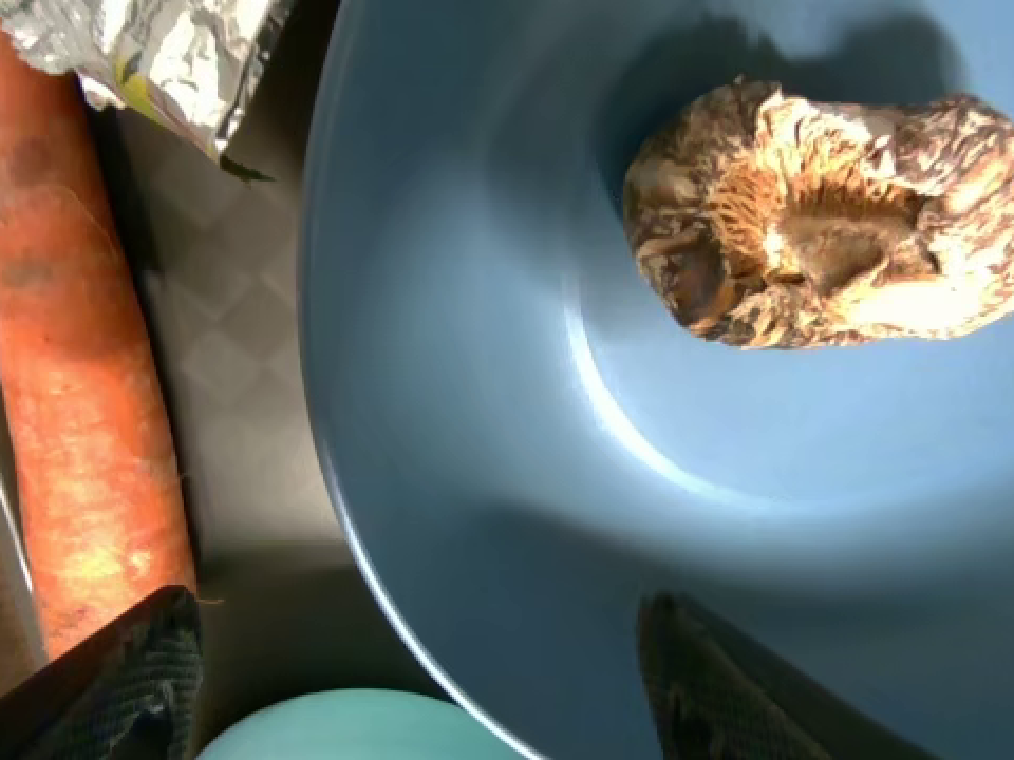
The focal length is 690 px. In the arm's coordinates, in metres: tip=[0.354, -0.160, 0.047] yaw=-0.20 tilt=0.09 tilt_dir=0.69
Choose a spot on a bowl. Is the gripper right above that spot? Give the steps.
Bowl: pixel (581, 461)
Going straight down, the gripper lands at: (416, 585)
Gap right in the image ~ 0.037 m
Gap up in the image ~ -0.004 m
Image right, in the arm's axes = (cos(yaw), sin(yaw)) = (cos(-0.20), sin(-0.20)) = (0.980, -0.199)
Image up, in the arm's axes = (-sin(yaw), cos(yaw)) = (0.199, 0.980)
Move = gap right * image right + gap up * image up = 0.037 * (0.980, -0.199) + (-0.004) * (0.199, 0.980) = (0.035, -0.011) m
Target = tip + move = (0.354, -0.160) + (0.035, -0.011) = (0.389, -0.171) m
Length of the move = sqrt(0.035**2 + (-0.011)**2) = 0.037 m
Lined up (within 0.02 m)? 0.037 >= 0.02, so no
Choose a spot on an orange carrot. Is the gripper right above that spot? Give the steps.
Orange carrot: pixel (98, 486)
Going straight down, the gripper lands at: (416, 585)
Gap right in the image ~ -0.055 m
Gap up in the image ~ 0.004 m
Image right, in the arm's axes = (cos(yaw), sin(yaw)) = (cos(-0.20), sin(-0.20)) = (0.980, -0.199)
Image up, in the arm's axes = (-sin(yaw), cos(yaw)) = (0.199, 0.980)
Move = gap right * image right + gap up * image up = -0.055 * (0.980, -0.199) + 0.004 * (0.199, 0.980) = (-0.053, 0.015) m
Target = tip + move = (0.354, -0.160) + (-0.053, 0.015) = (0.301, -0.145) m
Length of the move = sqrt((-0.053)**2 + 0.015**2) = 0.055 m
Lined up (within 0.02 m)? 0.055 >= 0.02, so no
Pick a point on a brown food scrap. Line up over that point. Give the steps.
Brown food scrap: pixel (831, 220)
Going straight down, the gripper lands at: (416, 585)
Gap right in the image ~ 0.064 m
Gap up in the image ~ 0.052 m
Image right, in the arm's axes = (cos(yaw), sin(yaw)) = (cos(-0.20), sin(-0.20)) = (0.980, -0.199)
Image up, in the arm's axes = (-sin(yaw), cos(yaw)) = (0.199, 0.980)
Move = gap right * image right + gap up * image up = 0.064 * (0.980, -0.199) + 0.052 * (0.199, 0.980) = (0.073, 0.038) m
Target = tip + move = (0.354, -0.160) + (0.073, 0.038) = (0.427, -0.122) m
Length of the move = sqrt(0.073**2 + 0.038**2) = 0.082 m
Lined up before the move (within 0.02 m)? 0.082 >= 0.02, so no
